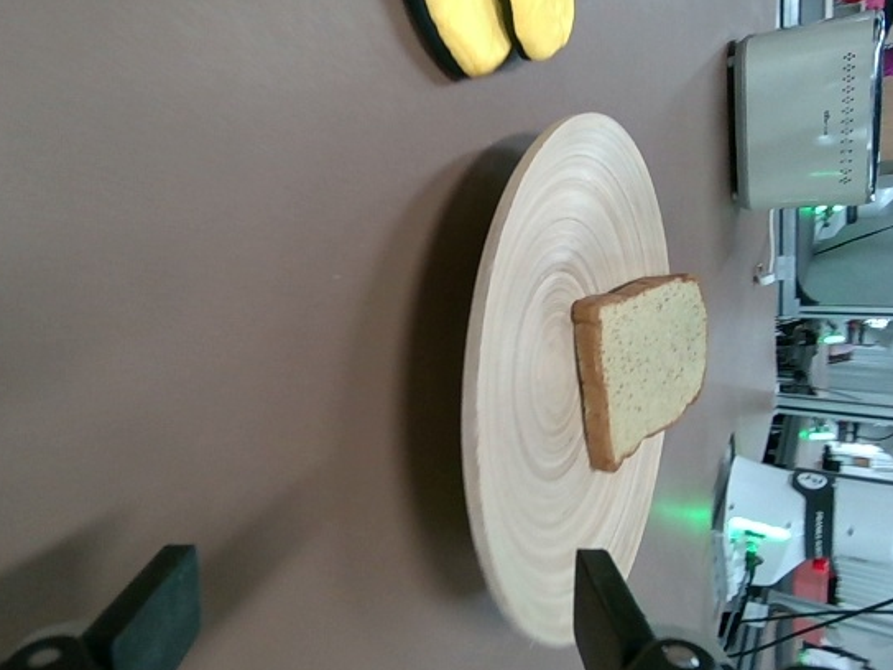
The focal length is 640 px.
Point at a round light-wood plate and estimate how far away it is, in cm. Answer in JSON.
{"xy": [576, 231], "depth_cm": 37.1}
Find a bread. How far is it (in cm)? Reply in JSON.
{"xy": [638, 333], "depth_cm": 41.4}
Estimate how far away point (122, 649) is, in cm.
11.4
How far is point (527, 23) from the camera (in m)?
0.297
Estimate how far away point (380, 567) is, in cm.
26.8
